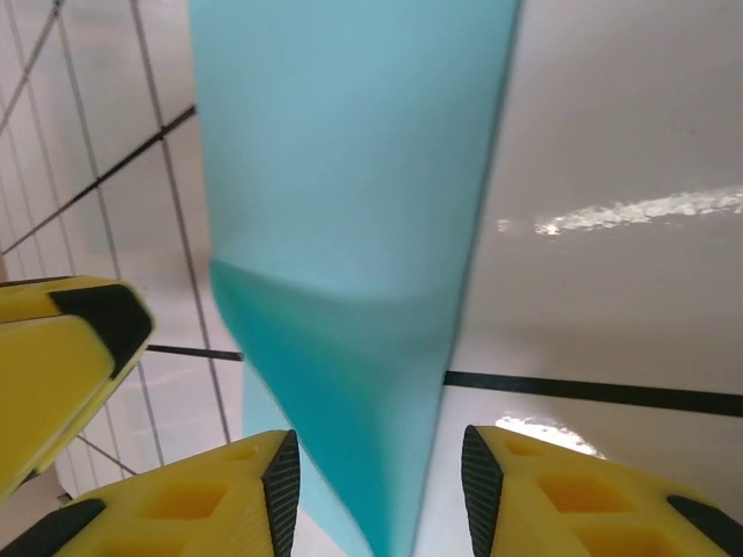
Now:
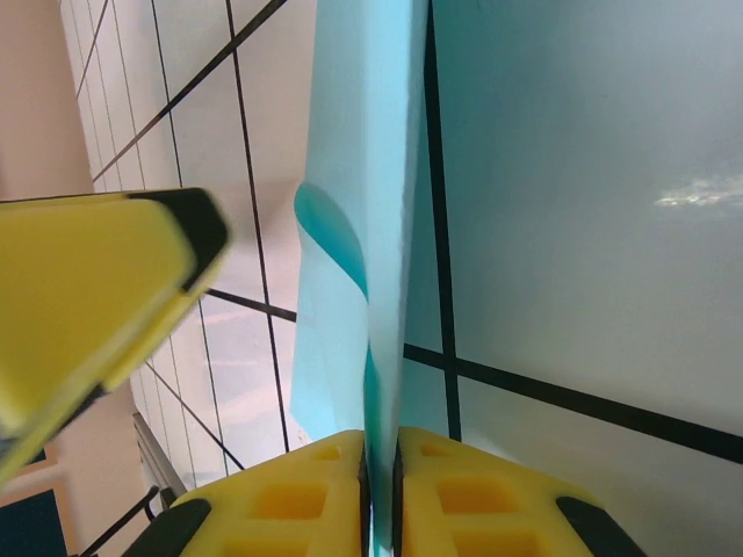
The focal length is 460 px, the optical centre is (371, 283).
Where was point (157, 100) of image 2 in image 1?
[82, 177]
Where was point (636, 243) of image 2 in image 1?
[456, 266]
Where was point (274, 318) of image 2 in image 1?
[217, 361]
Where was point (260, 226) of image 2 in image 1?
[197, 281]
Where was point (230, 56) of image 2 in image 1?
[157, 143]
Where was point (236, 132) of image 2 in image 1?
[168, 205]
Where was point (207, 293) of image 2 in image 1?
[146, 353]
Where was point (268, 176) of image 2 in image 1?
[201, 241]
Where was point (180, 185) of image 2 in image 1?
[112, 253]
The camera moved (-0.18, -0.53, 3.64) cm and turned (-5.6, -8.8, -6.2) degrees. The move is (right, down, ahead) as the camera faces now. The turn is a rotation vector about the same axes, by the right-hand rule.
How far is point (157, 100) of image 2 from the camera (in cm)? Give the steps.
Match in image 1: (82, 177)
Lens distortion: small
With the camera's turn undone = (82, 177) rotated by (5.6, 8.8, 6.2) degrees = (180, 113)
Shift in x = 180 − 157 = 23 px
Pixels from centre = 180 − 371 = -191 px
Depth = (focal length × move right − pixels from centre × move ahead) / shift = (460 × (-0.18) − (-191) × 3.64) / 23 = (-82.8 − (-695.24)) / 23 = 612.44 / 23 = 26.6 cm
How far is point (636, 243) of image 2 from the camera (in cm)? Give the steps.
Match in image 1: (456, 266)
Lens distortion: small
With the camera's turn undone = (456, 266) rotated by (5.6, 8.8, 6.2) degrees = (537, 233)
Shift in x = 537 − 636 = -99 px
Pixels from centre = 537 − 371 = 166 px
Depth = (focal length × move right − pixels from centre × move ahead) / shift = (460 × (-0.18) − 166 × 3.64) / (-99) = (-82.8 − 604.24) / (-99) = -687.04 / (-99) = 6.9 cm
